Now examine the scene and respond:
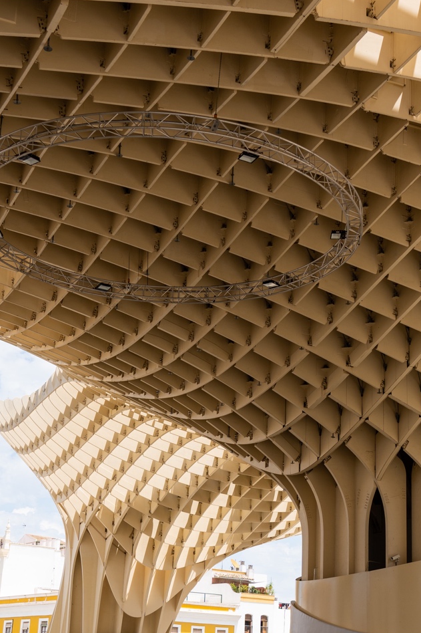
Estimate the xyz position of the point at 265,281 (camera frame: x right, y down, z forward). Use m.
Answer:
(1.43, -0.90, 24.62)

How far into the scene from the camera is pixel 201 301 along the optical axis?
88.9 ft

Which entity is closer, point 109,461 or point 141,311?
point 141,311

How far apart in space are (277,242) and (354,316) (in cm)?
443

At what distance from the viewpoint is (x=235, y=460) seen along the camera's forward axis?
50.3 metres

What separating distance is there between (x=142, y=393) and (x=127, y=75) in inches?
847

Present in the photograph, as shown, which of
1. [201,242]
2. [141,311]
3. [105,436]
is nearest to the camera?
[201,242]

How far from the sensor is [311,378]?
31.9 metres

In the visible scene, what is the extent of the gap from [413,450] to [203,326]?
354 inches

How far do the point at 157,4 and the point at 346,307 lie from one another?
13.6 metres

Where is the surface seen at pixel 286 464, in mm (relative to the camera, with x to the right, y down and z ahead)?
(3074, 5992, 38215)

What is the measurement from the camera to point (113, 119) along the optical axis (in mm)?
19624

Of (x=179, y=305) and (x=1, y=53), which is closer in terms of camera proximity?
(x=1, y=53)

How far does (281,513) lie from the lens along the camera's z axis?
57.9 m

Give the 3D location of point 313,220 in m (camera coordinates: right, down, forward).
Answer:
(2.54, -2.34, 23.54)

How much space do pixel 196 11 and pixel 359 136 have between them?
4793 millimetres

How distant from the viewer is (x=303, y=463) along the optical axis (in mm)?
37124

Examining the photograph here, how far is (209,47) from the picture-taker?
1716cm

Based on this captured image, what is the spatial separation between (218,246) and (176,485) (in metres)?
30.0

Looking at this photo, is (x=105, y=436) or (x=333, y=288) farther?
(x=105, y=436)

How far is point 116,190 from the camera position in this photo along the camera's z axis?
24080 millimetres

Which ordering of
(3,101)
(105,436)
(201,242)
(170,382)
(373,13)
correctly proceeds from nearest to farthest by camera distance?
(373,13)
(3,101)
(201,242)
(170,382)
(105,436)

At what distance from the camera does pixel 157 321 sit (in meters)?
29.9
